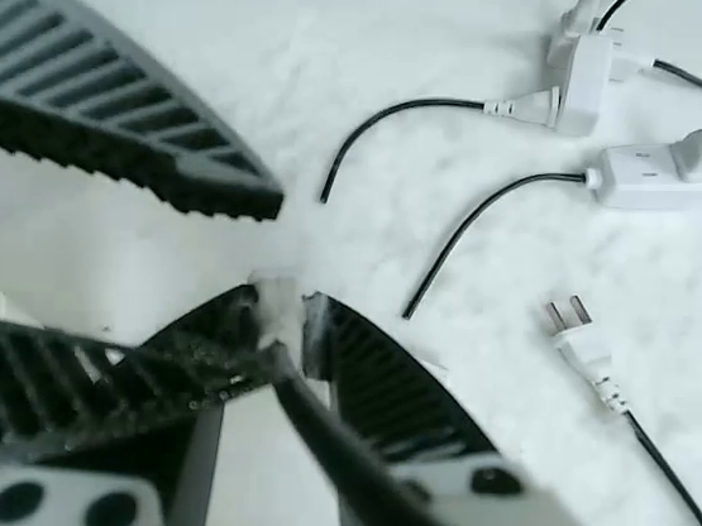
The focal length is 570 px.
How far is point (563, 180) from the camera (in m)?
0.307
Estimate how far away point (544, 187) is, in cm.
30.5
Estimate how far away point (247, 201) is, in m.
0.086
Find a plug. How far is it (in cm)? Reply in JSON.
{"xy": [582, 344], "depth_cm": 25.3}
